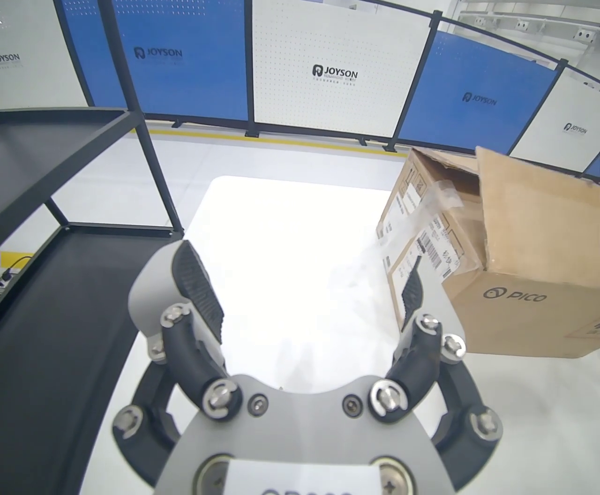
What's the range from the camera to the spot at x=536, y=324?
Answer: 0.232 m.
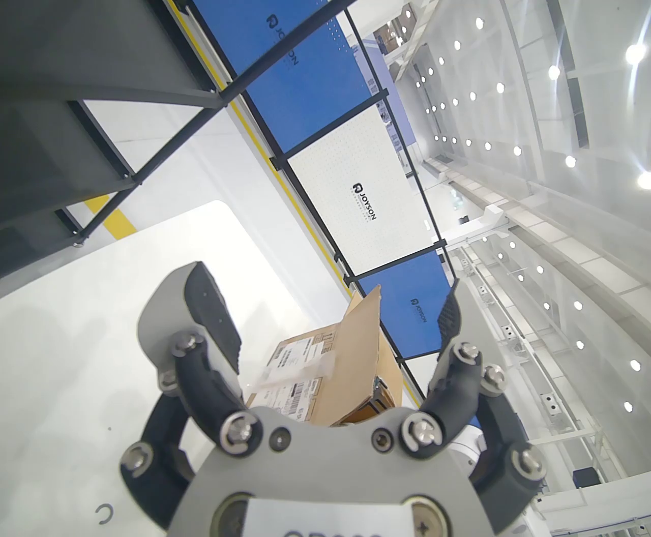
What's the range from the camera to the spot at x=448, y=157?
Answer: 6.069 m.
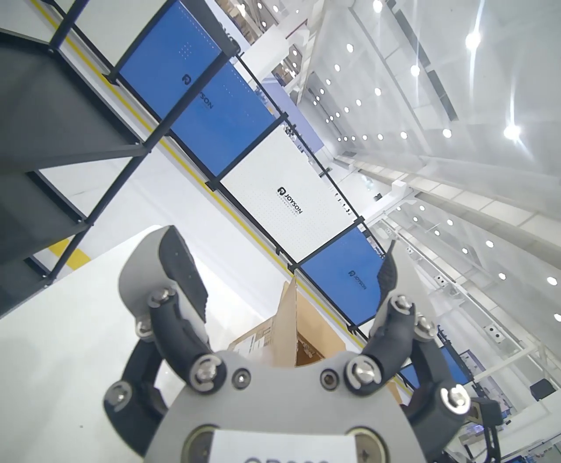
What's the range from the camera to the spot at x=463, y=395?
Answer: 0.059 m.
